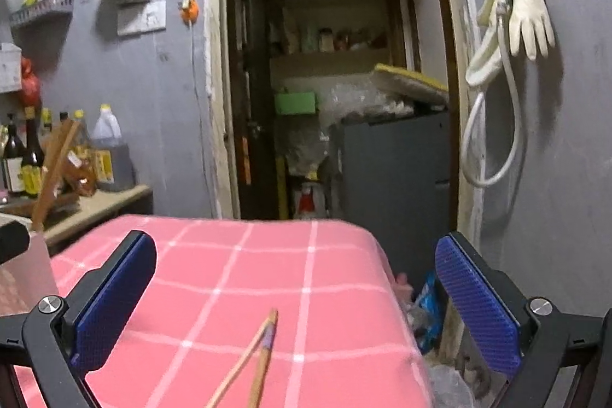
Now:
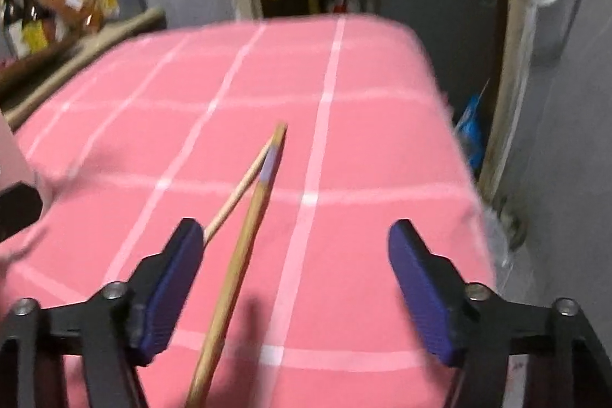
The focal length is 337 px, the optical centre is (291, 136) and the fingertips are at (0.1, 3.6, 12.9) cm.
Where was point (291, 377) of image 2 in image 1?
out of view
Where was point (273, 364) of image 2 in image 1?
out of view
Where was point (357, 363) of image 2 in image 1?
out of view
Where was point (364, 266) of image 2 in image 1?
[343, 393]
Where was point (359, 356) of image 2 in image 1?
out of view
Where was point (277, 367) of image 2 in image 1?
out of view
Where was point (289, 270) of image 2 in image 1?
[290, 399]
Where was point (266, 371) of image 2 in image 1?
out of view
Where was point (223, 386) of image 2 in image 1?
out of view
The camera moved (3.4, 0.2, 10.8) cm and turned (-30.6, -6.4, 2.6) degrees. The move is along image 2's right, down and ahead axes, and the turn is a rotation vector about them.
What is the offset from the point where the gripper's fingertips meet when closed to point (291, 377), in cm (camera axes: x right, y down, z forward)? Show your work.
Match in image 1: out of view, so can't triangulate
Depth by eye ≈ 11.4 cm
Right of the camera ≈ 0.0 cm
Down from the camera ≈ 10.0 cm
From the fingertips = (right, down, depth) - fingertips = (0.0, 10.0, 11.4) - (0.1, 3.6, 12.9) = (-0.1, 6.4, -1.5) cm
If I closed now, would that point be between the fingertips? no
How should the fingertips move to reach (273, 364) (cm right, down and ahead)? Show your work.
Match in image 1: out of view, so can't triangulate
Depth by eye ≈ 12.0 cm
Right of the camera ≈ -0.8 cm
Down from the camera ≈ 9.8 cm
From the fingertips = (right, down, depth) - fingertips = (-0.8, 9.8, 12.0) - (0.1, 3.6, 12.9) = (-0.9, 6.2, -0.9) cm
If I closed now, would that point be between the fingertips? no
